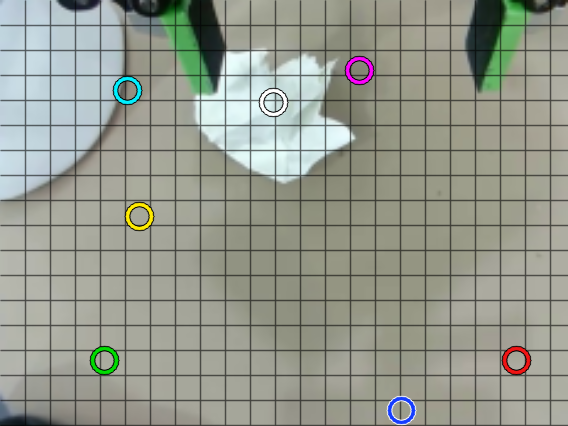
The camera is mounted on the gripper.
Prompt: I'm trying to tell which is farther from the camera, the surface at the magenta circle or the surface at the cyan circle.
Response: surface at the cyan circle

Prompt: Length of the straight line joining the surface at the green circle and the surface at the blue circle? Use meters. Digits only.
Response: 0.12

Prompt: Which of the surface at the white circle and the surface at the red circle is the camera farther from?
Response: surface at the white circle

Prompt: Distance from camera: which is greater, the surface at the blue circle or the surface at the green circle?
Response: surface at the green circle

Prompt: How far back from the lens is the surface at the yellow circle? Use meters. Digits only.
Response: 0.19

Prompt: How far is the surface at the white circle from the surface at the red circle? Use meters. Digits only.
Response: 0.14

